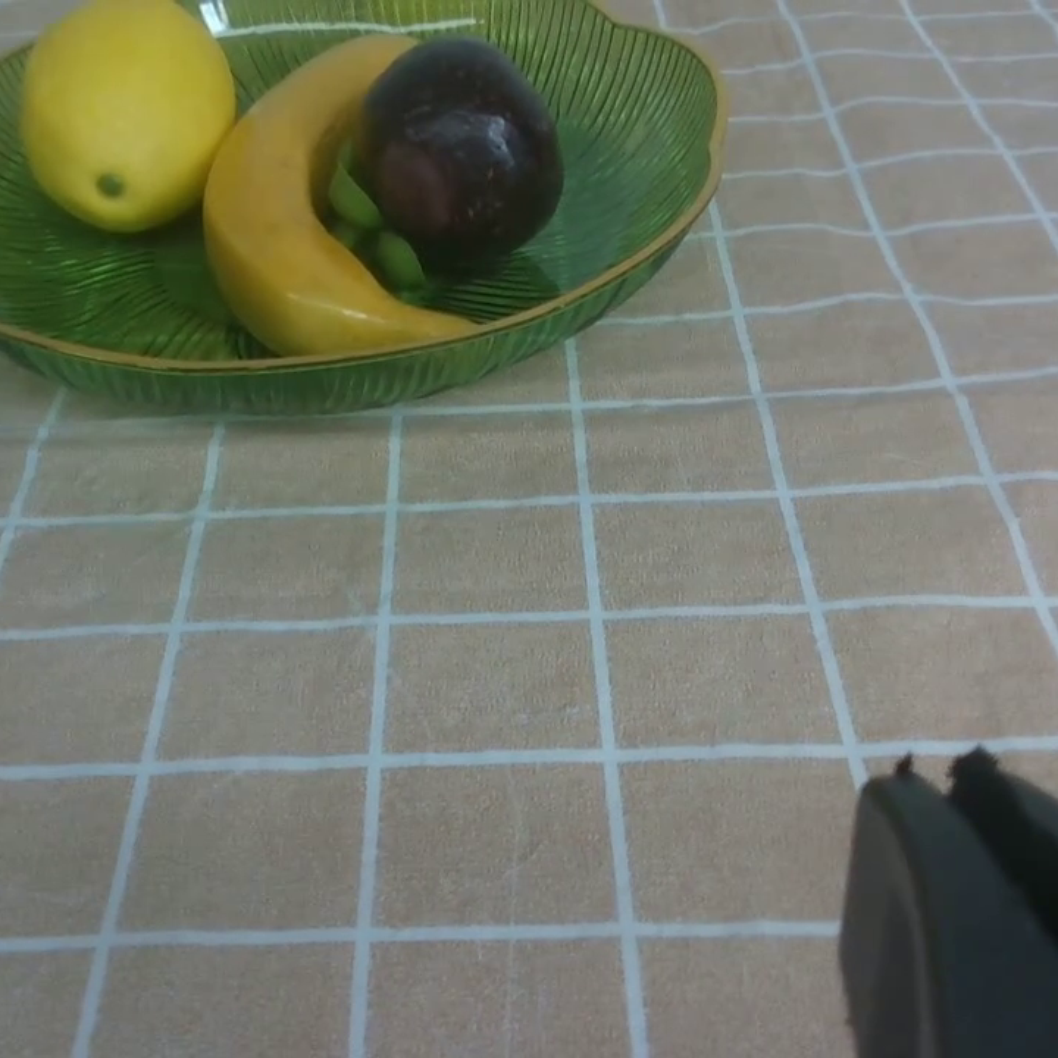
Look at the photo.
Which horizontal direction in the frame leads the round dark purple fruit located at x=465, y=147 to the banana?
left
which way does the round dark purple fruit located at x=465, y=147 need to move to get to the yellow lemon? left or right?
left
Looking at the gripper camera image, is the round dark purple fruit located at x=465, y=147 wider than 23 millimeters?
yes
